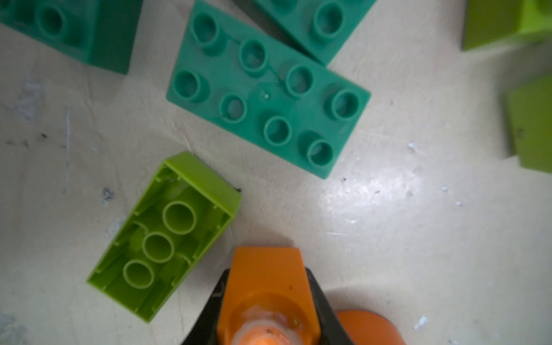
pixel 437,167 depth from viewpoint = 8.7 centimetres
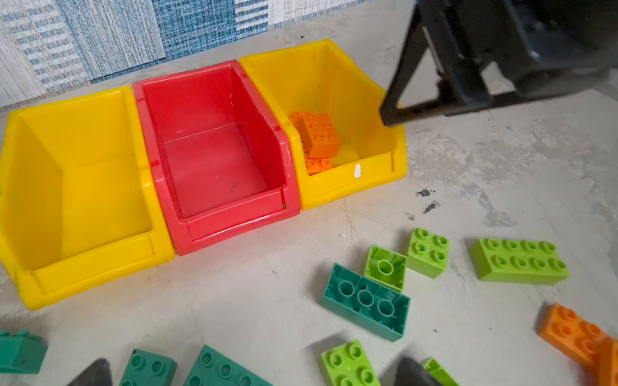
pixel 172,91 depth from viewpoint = 30.2 centimetres
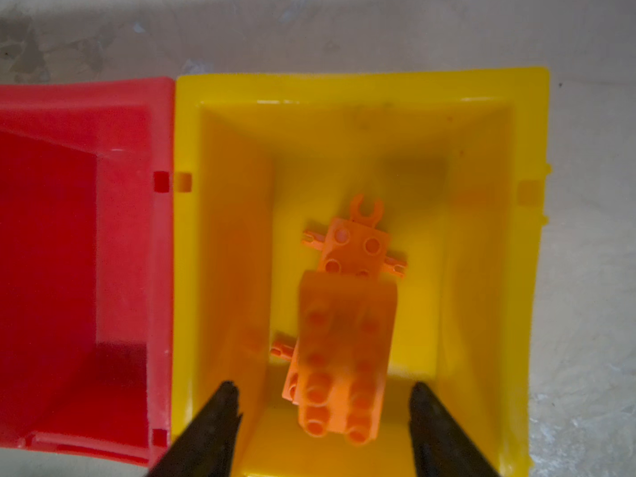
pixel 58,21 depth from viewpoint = 20.3 centimetres
